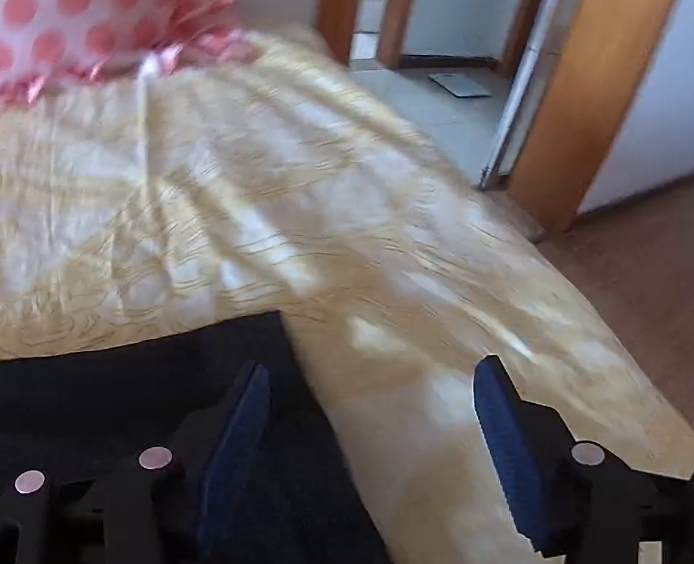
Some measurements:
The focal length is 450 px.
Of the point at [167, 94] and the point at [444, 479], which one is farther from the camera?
The point at [167, 94]
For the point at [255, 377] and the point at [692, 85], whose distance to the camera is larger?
The point at [692, 85]
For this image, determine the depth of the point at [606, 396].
Approximately 7.0 in
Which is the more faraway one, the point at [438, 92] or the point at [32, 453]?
The point at [438, 92]
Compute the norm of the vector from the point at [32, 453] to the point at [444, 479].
Approximately 5.9 in
